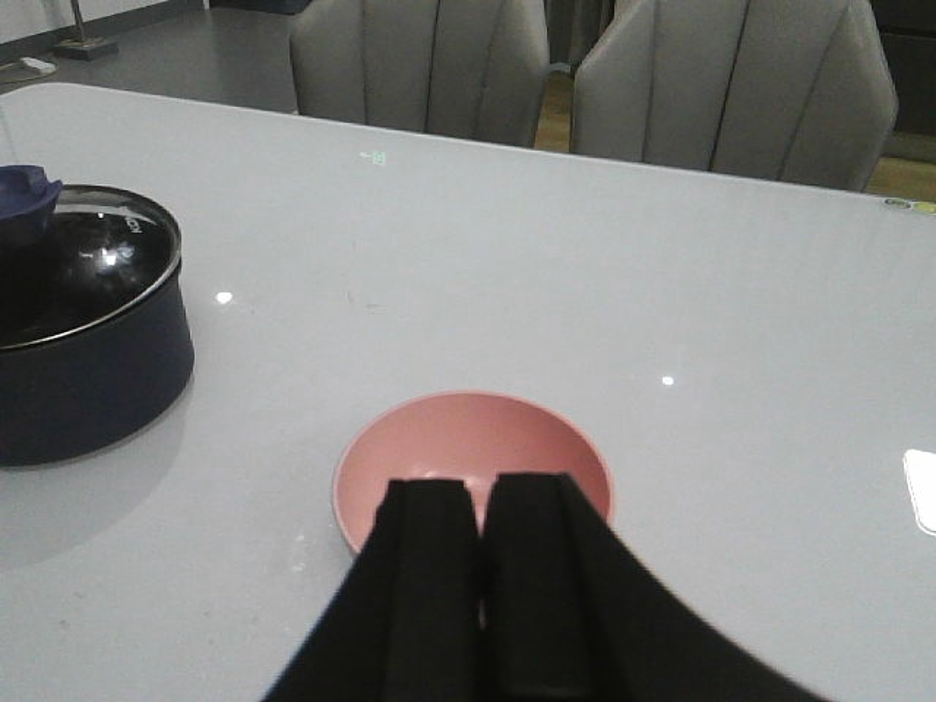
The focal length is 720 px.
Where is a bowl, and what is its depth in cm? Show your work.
Location: (470, 438)
Edge pixels: (335, 479), (594, 447)
Size in pixels = sqrt((594 - 335)**2 + (479 - 447)**2) = 261 px
True size ~ 13.3 cm
Depth = focal length * true size / size in pixels = 720 * 13.3 / 261 = 36.7 cm
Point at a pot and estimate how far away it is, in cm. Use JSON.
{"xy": [95, 342], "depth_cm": 39.6}
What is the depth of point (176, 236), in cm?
46.7
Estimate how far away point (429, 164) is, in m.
0.835
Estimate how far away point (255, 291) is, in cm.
59.3
